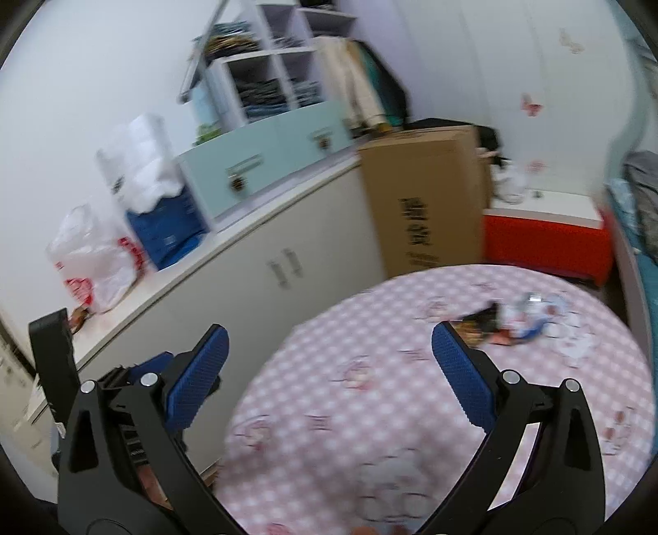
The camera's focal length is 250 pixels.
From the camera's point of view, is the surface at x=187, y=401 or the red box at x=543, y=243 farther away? Of the red box at x=543, y=243 and the surface at x=187, y=401, the one sitting further away is the red box at x=543, y=243.
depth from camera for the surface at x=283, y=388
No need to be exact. Relative to the camera, the surface at x=283, y=388 sits at a depth of 310 millimetres.
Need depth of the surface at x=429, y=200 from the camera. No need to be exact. The surface at x=429, y=200 is at a depth of 906 millimetres.
